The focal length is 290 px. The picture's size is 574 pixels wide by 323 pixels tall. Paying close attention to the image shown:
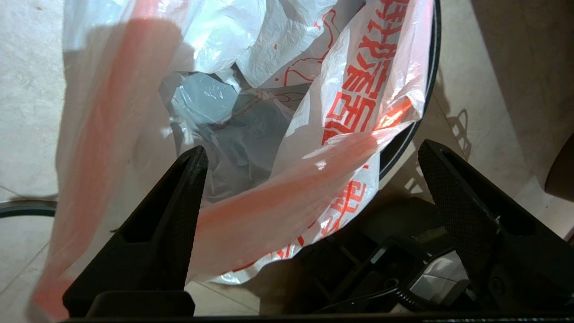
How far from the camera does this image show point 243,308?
0.596 m

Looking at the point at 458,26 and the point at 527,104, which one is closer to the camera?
the point at 458,26

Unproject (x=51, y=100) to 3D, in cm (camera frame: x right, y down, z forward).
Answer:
(-29.8, -8.0, 36.7)

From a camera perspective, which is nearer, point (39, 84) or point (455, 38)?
point (39, 84)

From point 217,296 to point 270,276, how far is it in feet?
0.354

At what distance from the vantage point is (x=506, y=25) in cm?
64.8

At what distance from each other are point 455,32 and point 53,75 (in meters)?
0.711

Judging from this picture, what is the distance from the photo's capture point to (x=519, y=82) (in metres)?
0.726

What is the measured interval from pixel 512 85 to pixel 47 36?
3.025 feet

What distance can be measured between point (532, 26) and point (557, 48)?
0.412ft

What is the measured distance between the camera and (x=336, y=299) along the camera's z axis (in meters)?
0.450

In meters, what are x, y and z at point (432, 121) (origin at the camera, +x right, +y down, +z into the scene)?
(0.343, -0.103, 0.693)

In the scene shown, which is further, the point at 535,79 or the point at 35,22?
the point at 535,79

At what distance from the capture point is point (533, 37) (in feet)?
2.281

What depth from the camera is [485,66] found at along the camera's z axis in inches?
26.57

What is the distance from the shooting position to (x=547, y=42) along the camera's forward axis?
2.362ft

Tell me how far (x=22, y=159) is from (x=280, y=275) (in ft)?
1.521

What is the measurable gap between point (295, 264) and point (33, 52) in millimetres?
538

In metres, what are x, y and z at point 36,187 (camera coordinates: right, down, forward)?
(-0.335, 0.031, 0.388)

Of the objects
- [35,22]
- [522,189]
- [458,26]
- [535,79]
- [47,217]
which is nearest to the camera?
[35,22]

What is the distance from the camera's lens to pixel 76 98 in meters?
0.373

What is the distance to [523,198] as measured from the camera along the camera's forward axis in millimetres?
906

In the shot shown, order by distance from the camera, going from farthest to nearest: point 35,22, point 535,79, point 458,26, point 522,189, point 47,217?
point 522,189, point 535,79, point 458,26, point 47,217, point 35,22
